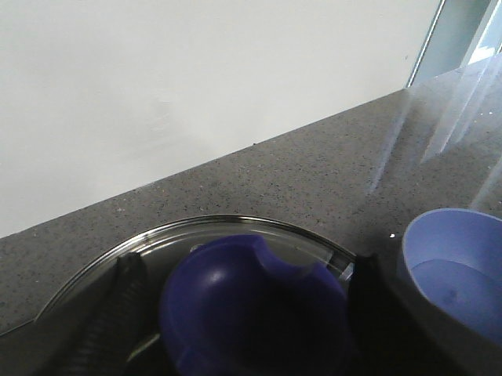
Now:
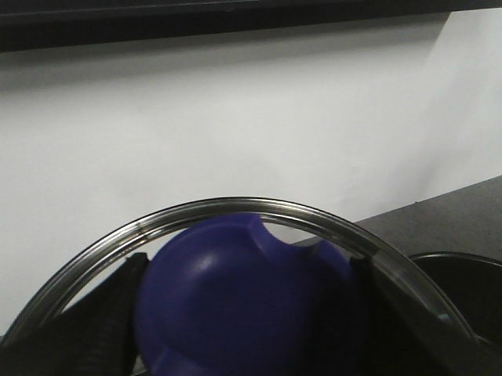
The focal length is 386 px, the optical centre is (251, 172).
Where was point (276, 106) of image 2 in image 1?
out of view
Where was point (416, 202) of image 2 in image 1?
[254, 144]
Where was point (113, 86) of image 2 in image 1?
out of view
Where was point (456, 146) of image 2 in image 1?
[294, 77]
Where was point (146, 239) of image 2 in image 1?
moved
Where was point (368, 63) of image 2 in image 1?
out of view
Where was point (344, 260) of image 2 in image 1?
on the gripper
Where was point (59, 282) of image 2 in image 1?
moved
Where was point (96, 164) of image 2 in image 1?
out of view
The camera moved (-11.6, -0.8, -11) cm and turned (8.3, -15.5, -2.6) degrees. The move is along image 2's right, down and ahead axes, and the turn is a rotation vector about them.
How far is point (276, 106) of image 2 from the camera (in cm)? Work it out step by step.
Match in image 1: out of view, so can't triangulate
Depth by eye ≈ 41.2 cm
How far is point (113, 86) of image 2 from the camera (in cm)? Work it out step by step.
Match in image 1: out of view, so can't triangulate
Depth by eye ≈ 32.9 cm
